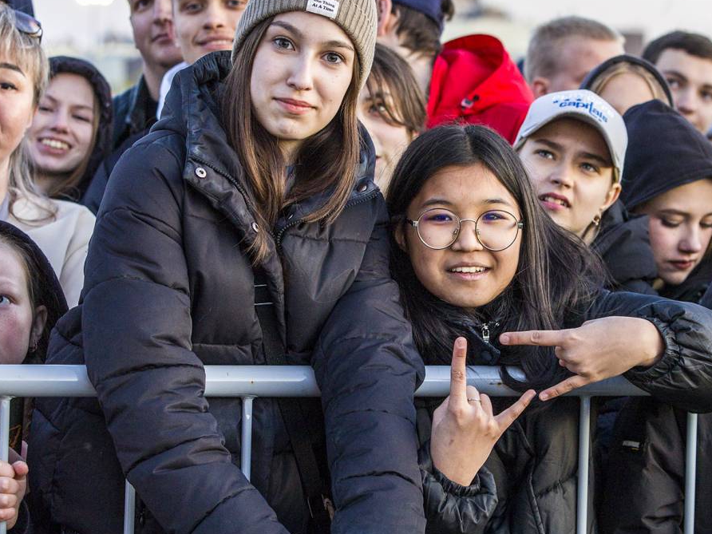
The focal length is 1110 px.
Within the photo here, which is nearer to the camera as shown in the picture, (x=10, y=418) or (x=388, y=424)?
(x=388, y=424)

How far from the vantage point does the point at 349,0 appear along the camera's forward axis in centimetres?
284

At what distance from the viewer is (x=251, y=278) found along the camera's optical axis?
8.60 ft

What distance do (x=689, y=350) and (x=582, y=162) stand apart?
1179 millimetres

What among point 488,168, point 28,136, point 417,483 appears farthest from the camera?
point 28,136

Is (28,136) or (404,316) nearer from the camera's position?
(404,316)

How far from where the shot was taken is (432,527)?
8.28 ft

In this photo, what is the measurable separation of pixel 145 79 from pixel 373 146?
260 centimetres

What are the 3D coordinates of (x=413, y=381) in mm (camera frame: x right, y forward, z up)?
(135, 2631, -271)

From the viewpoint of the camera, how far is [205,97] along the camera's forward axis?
2.75 m

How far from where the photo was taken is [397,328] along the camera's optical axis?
270cm

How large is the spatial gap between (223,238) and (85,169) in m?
2.40

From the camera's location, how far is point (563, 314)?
9.62 feet

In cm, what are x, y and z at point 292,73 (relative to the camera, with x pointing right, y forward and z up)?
(-16, 276, 48)

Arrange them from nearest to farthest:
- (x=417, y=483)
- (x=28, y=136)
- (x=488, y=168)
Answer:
1. (x=417, y=483)
2. (x=488, y=168)
3. (x=28, y=136)

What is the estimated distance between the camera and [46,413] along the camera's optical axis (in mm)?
2691

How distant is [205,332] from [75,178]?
2370 mm

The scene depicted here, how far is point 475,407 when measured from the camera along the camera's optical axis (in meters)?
2.58

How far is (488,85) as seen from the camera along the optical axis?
471cm

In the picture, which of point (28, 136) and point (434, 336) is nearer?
point (434, 336)

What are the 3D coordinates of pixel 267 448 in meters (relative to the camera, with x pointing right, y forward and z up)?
(-0.21, 2.68, -0.44)

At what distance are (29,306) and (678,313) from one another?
5.76ft

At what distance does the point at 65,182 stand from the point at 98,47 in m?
27.9
